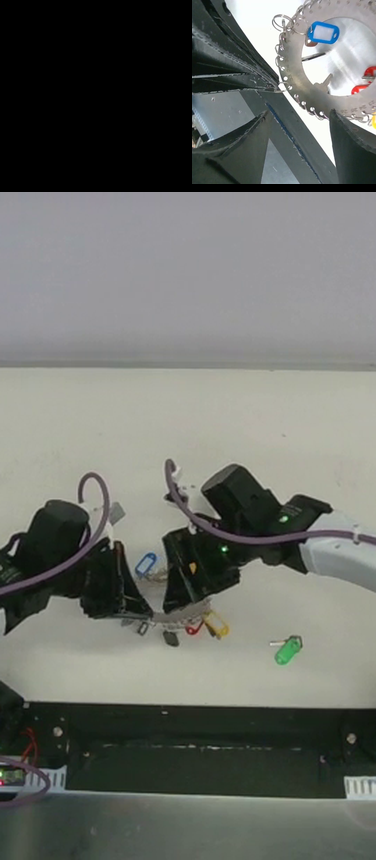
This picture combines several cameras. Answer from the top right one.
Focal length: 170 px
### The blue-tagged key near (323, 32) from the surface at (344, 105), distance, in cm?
8.2 centimetres

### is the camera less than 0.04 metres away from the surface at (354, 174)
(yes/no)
no

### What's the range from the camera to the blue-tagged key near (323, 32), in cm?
17.8 centimetres

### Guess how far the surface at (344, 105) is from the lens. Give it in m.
0.162 metres

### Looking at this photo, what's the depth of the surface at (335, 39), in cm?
19.4 centimetres

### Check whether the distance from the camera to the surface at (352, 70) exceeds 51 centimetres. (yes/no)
no

